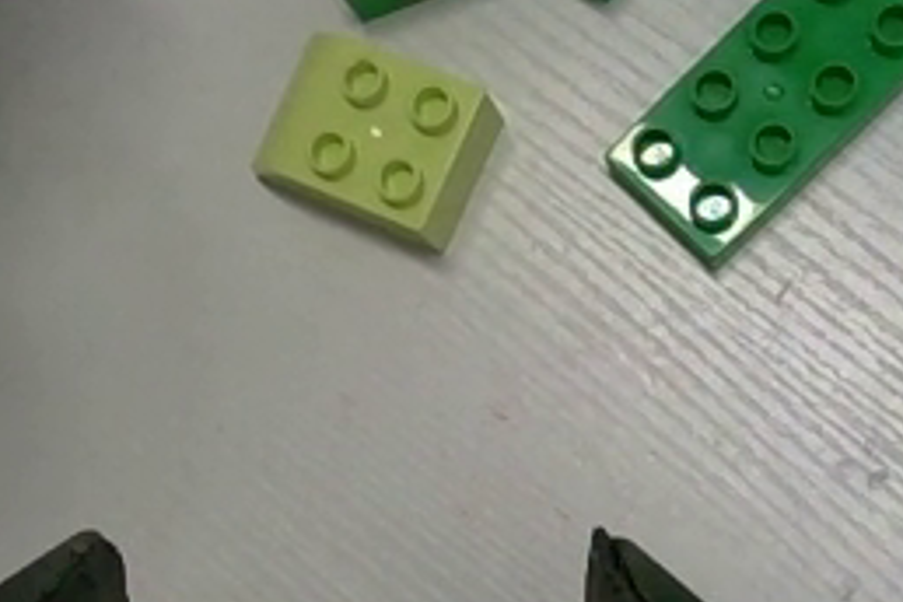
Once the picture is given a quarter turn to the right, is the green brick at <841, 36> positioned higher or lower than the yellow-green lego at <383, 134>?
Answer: lower
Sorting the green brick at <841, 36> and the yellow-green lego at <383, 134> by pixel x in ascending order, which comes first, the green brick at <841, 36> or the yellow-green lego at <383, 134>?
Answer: the yellow-green lego
